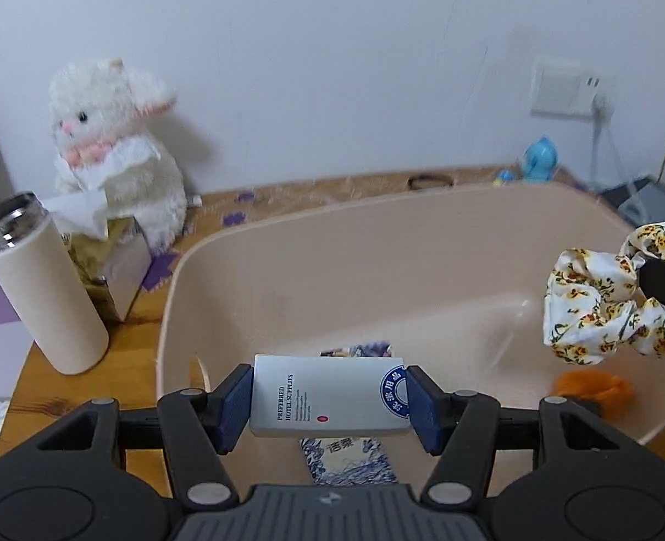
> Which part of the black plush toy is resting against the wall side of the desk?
The plush toy is white, not black.
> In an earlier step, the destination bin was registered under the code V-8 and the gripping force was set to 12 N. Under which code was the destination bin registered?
The destination bin was registered under the code V-8.
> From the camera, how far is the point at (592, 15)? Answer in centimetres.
Approx. 44.2 cm
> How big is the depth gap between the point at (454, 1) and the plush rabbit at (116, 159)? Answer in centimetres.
Approx. 6.3 cm
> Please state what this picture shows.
The picture shows a black gripper holding a small printed box over a beige bin on a wooden desk, with a plush toy, a flask and a tissue box nearby.
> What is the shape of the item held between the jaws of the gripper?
The held item is a rectangular box.
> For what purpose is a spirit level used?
A spirit level is used to check whether a surface is perfectly horizontal or vertical.
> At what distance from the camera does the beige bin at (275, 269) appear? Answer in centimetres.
Approx. 27.1 cm
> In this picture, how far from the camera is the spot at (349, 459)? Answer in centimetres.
Approx. 22.5 cm
